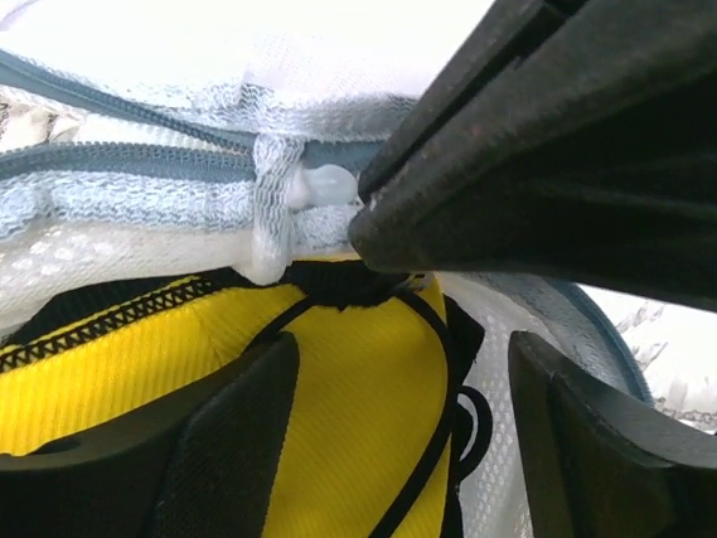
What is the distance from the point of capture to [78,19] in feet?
0.39

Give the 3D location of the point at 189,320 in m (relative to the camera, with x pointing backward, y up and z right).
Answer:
(-0.131, -0.012, -0.038)

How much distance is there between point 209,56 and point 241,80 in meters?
0.01

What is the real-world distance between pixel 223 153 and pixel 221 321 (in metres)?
0.05

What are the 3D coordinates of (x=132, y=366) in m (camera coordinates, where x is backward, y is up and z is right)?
(-0.127, -0.021, -0.049)

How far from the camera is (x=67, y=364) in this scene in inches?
4.87

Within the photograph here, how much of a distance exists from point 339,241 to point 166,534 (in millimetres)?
51

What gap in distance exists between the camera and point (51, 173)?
91mm

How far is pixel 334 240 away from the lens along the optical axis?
9.5cm

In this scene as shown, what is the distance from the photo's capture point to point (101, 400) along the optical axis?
124mm

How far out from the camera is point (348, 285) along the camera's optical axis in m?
0.14

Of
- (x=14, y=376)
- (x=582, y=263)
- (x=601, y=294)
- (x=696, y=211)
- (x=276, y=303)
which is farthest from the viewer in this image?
(x=601, y=294)

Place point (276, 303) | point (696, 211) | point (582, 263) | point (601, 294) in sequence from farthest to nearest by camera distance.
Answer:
1. point (601, 294)
2. point (276, 303)
3. point (582, 263)
4. point (696, 211)

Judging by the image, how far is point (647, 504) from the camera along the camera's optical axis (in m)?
0.06

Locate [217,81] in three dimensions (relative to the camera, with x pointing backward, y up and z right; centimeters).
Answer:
(-9.4, 3.1, -2.3)

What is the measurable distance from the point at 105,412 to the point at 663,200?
0.384ft

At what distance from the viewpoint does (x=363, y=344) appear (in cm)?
15.4

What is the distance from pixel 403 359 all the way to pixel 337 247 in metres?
0.07

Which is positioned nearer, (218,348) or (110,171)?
(110,171)

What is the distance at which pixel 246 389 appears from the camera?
112 millimetres

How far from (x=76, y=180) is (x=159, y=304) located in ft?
0.14

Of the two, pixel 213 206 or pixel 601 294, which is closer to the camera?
pixel 213 206

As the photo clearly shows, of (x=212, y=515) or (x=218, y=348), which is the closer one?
(x=212, y=515)
